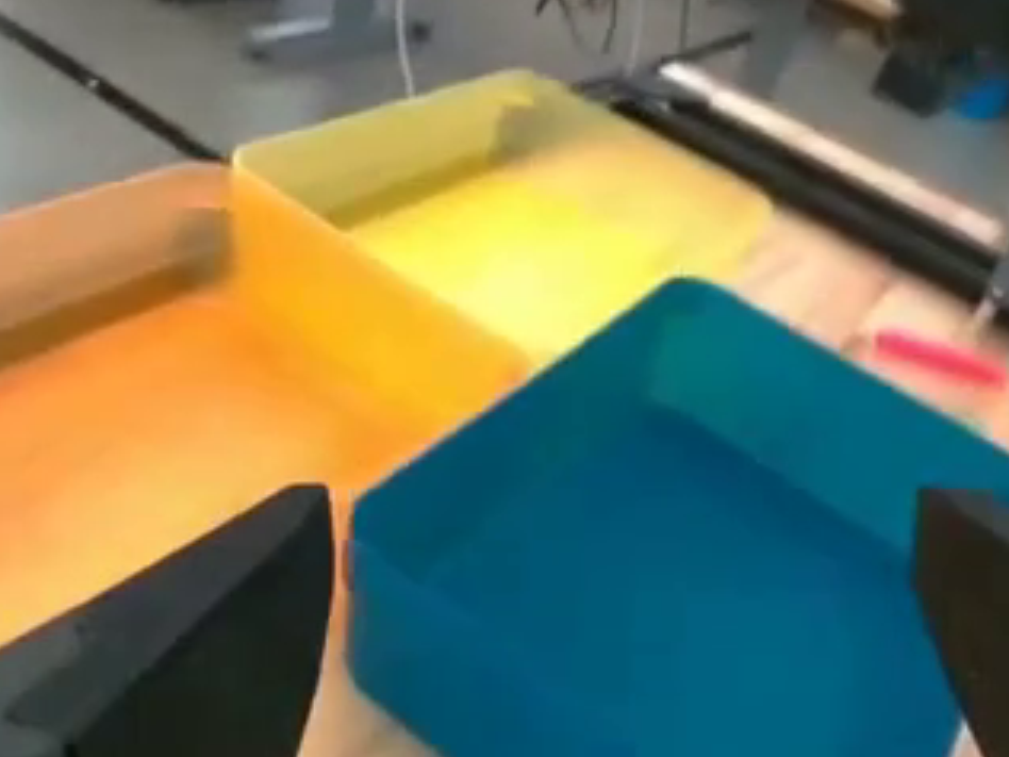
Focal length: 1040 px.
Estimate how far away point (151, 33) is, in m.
2.75
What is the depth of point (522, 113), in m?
0.66
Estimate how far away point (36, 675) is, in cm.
6.5
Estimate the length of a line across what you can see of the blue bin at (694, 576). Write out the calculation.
Real size ≈ 19.1 cm
Edges: (421, 457), (949, 755)
Size in pixels = sqrt((949 - 421)^2 + (755 - 457)^2) = 606 px
